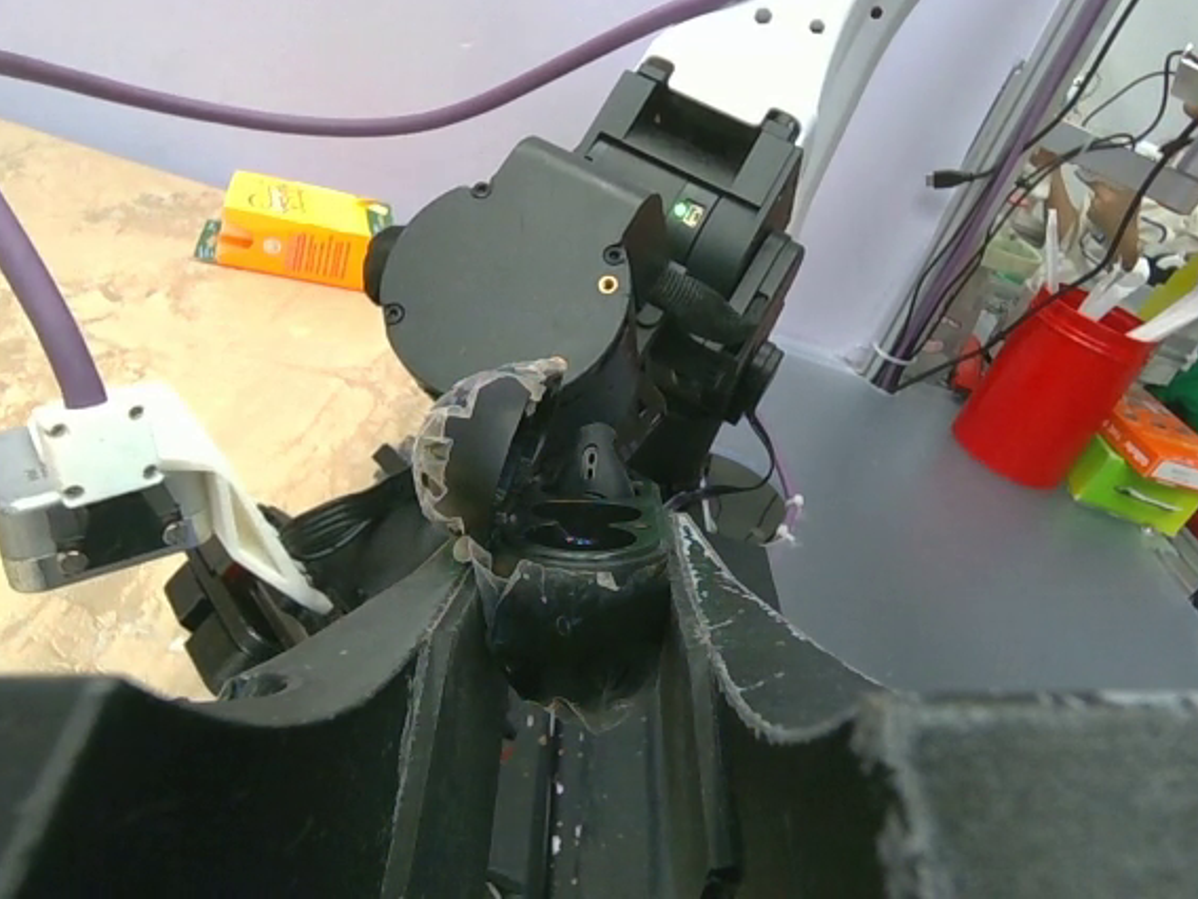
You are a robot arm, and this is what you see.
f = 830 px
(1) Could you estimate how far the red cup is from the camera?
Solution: Around 67.4 cm.
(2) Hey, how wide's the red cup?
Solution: Around 10.0 cm.
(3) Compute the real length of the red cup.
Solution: Around 15.2 cm.
